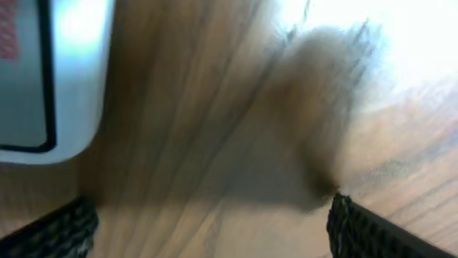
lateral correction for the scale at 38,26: Left
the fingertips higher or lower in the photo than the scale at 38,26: Lower
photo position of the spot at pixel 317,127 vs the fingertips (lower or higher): Higher
